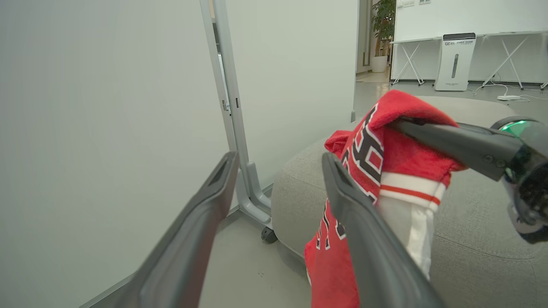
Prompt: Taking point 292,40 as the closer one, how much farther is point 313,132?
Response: 24.4 cm

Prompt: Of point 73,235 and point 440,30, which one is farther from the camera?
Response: point 440,30

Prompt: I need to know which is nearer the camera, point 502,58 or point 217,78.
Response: point 217,78

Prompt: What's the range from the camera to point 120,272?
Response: 56.0 cm

